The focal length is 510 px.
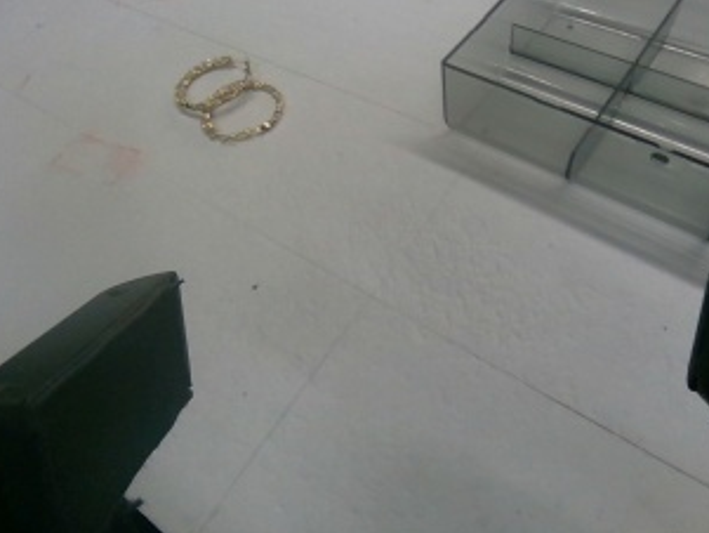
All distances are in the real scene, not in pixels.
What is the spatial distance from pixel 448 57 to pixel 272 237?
10.7cm

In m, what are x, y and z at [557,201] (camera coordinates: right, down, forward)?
(0.087, -0.028, 0.214)

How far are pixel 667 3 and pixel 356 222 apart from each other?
0.660 feet

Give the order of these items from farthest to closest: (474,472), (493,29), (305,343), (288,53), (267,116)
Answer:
1. (288,53)
2. (267,116)
3. (493,29)
4. (305,343)
5. (474,472)

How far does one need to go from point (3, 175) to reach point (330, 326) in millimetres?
202

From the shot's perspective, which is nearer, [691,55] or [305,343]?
[305,343]

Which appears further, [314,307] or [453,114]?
[453,114]

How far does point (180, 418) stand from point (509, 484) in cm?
12.0

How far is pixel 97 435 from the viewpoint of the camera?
0.068 metres

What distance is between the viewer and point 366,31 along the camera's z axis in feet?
0.959

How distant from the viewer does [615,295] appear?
189mm

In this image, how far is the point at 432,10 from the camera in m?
0.294

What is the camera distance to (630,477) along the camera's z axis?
15.9 cm

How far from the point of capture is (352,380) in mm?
191

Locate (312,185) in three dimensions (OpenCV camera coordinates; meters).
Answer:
(-0.019, -0.038, 0.240)

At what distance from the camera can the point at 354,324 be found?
0.663 feet

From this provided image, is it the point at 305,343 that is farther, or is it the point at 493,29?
the point at 493,29

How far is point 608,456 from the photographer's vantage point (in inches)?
6.42

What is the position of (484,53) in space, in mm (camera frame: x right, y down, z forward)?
(60, -99, 232)

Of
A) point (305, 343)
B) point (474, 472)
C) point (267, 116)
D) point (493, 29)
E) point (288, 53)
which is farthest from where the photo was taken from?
point (288, 53)

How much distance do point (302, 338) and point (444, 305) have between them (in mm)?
57

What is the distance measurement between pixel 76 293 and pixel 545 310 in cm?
19.9

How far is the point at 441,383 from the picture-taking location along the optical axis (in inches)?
7.26
